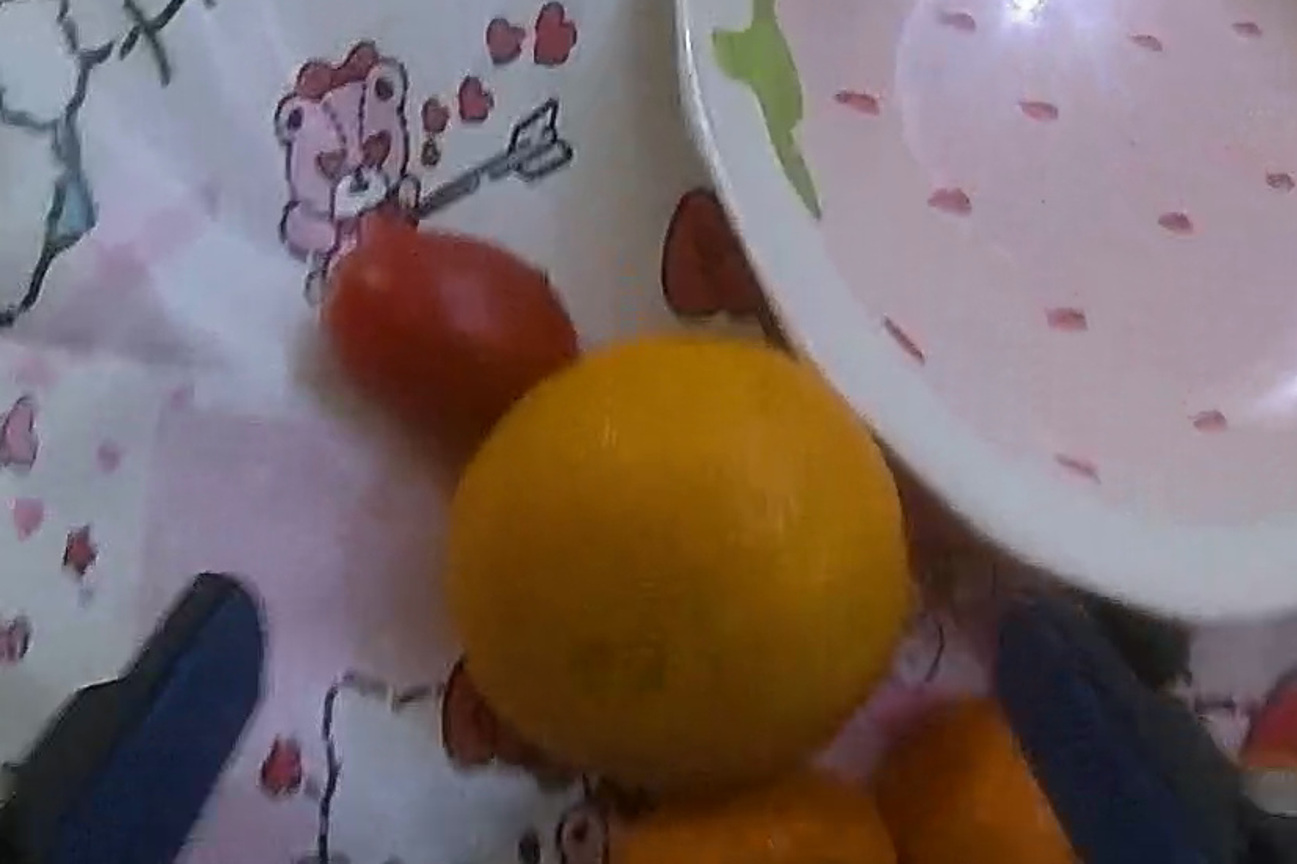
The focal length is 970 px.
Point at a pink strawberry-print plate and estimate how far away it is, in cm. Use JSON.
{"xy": [1095, 140], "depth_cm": 18.0}
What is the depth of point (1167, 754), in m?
0.072
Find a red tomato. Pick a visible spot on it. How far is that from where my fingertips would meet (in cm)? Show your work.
Where the fingertips would meet: pixel (623, 576), depth ≈ 13.1 cm
Red tomato: pixel (442, 325), depth ≈ 13.3 cm
Forward = object depth - fingertip depth = 13.3 - 13.1 = 0.2 cm
Right of the fingertips ≈ -2.5 cm
Down from the fingertips ≈ -3.5 cm
Total distance = √(forward² + right² + down²) = √(0.2² + (-2.5)² + (-3.5)²) = 4.3 cm
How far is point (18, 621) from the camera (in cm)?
12.1
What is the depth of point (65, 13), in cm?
14.1
